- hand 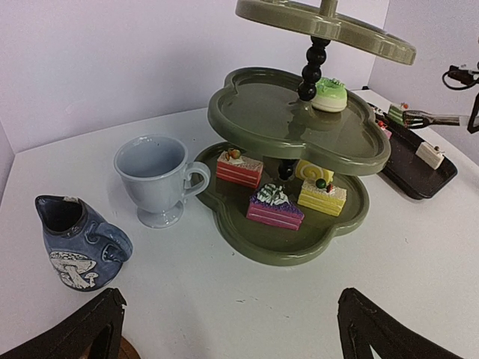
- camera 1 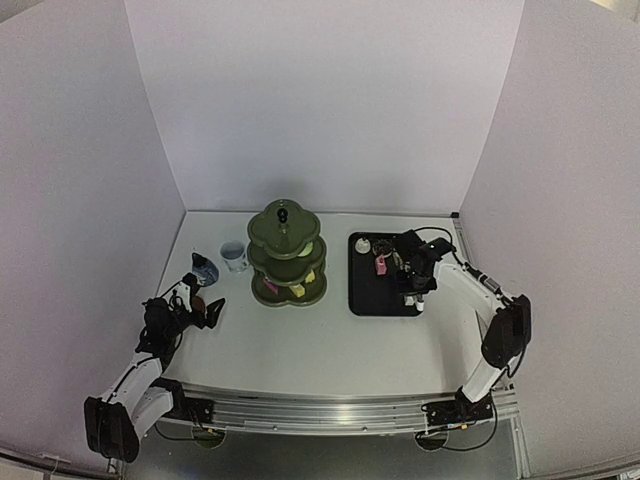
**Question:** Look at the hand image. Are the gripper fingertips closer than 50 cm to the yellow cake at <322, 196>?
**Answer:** Yes.

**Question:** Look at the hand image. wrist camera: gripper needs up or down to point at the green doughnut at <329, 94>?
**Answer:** In the camera picture, the jaws need to travel toward the green doughnut at <329, 94> by going up.

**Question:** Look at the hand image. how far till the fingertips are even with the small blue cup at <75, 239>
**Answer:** The approach-axis offset between the TCP and the small blue cup at <75, 239> is 10.0 cm.

